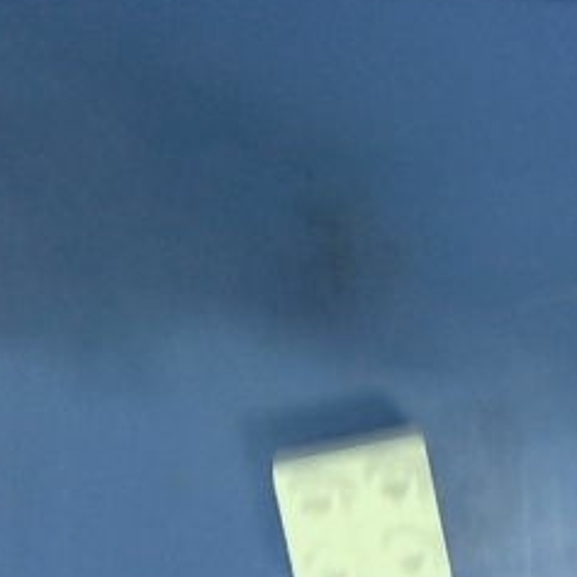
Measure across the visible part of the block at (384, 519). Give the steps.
Physical size ≈ 3.1 cm
Endpoints: (287, 541), (439, 508)
Apparent size = √((439 - 287)² + (541 - 508)²) = 156 px
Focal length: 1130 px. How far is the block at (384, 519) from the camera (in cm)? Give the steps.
Depth = focal length × physical size / apparent size = 1130 × 3.1 / 156 = 22.5 cm
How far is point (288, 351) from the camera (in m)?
0.246
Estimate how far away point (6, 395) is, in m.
0.244
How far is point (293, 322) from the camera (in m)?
0.246
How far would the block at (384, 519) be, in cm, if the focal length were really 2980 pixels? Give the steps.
Depth = focal length × physical size / apparent size = 2980 × 3.1 / 156 = 59.2 cm
